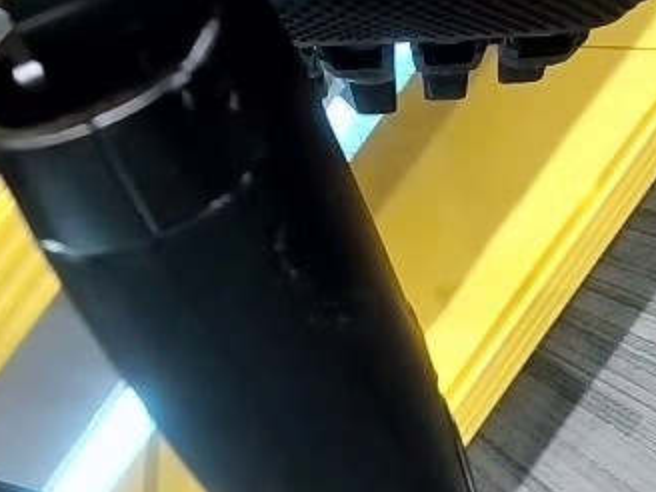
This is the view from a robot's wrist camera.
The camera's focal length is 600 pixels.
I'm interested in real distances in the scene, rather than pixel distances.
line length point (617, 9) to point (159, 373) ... 6.4 centimeters
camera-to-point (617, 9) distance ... 6.5 centimeters
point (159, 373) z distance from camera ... 6.6 centimeters
